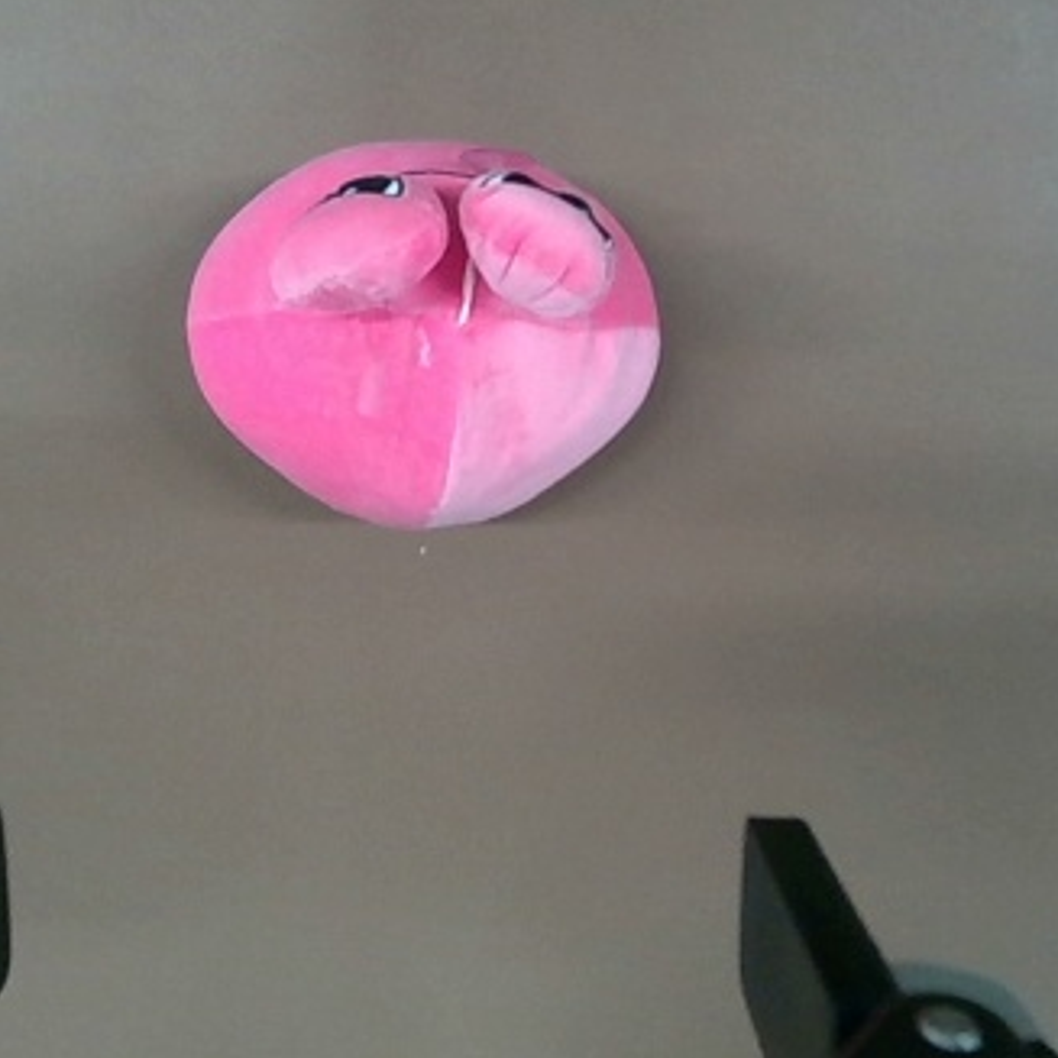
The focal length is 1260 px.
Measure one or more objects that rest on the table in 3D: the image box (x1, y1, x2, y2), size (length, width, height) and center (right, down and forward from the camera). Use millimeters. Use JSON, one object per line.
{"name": "pink plush toy", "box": [188, 142, 660, 527], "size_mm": [157, 151, 184], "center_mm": [-42, -76, 477]}

